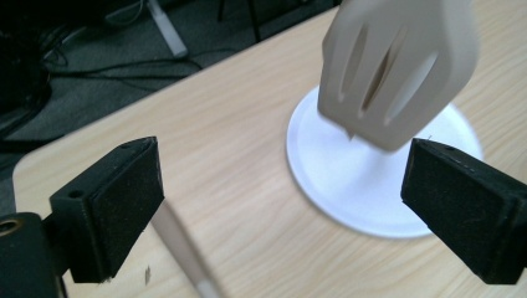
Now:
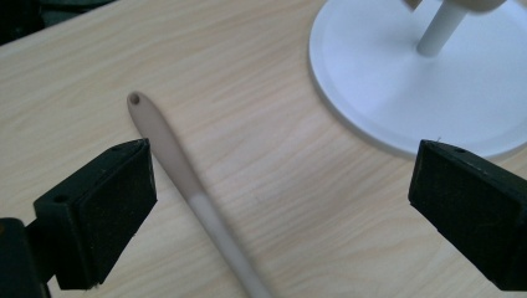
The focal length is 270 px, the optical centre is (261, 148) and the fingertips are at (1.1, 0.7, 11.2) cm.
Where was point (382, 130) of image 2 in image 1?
[346, 214]
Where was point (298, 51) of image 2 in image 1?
[278, 146]
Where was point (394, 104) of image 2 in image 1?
[355, 191]
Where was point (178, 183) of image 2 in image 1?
[186, 270]
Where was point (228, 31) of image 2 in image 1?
[220, 130]
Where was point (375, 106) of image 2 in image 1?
[341, 193]
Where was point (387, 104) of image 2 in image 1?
[349, 192]
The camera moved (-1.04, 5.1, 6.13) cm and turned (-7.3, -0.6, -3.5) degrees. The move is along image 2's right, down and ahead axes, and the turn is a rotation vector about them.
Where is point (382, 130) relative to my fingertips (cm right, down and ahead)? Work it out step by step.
Same point in image 1: (346, 214)
Lens distortion: small
With the camera's turn undone = (346, 214) rotated by (7.3, 0.6, 3.5) degrees = (344, 184)
Shift in y = 184 − 130 = 54 px
Pixels from centre = 184 − 148 = 36 px
Depth = (focal length × move down − pixels from centre × move ahead) ÷ shift = (270 × 5.1 − 36 × 6.13) ÷ 54 = (1377 − 220.68) ÷ 54 = 1156.32 ÷ 54 = 21.4 cm
Right of the camera = (x − centre x) × depth ÷ focal length = (382 − 261) × 21.4 ÷ 270 = 9.6 cm
Down from the camera = (y − centre y) × depth ÷ focal length = (130 − 148) × 21.4 ÷ 270 = -1.4 cm
From the fingertips = (right, down, depth) − fingertips = (9.6, -1.4, 21.4) − (1.1, 0.7, 11.2) = (8.5, -2.1, 10.2) cm
If I closed now, would that point be between the fingertips? no
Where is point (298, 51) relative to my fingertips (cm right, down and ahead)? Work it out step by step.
Same point in image 1: (278, 146)
Lens distortion: small
With the camera's turn undone = (278, 146) rotated by (7.3, 0.6, 3.5) degrees = (282, 113)
Shift in y = 113 − 51 = 62 px
Pixels from centre = 113 − 148 = -35 px
Depth = (focal length × move down − pixels from centre × move ahead) ÷ shift = (270 × 5.1 − (-35) × 6.13) ÷ 62 = (1377 − (-214.55)) ÷ 62 = 1591.55 ÷ 62 = 25.7 cm
Right of the camera = (x − centre x) × depth ÷ focal length = (298 − 261) × 25.7 ÷ 270 = 3.5 cm
Down from the camera = (y − centre y) × depth ÷ focal length = (51 − 148) × 25.7 ÷ 270 = -9.2 cm
From the fingertips = (right, down, depth) − fingertips = (3.5, -9.2, 25.7) − (1.1, 0.7, 11.2) = (2.4, -9.9, 14.5) cm
If I closed now, would that point be between the fingertips? no
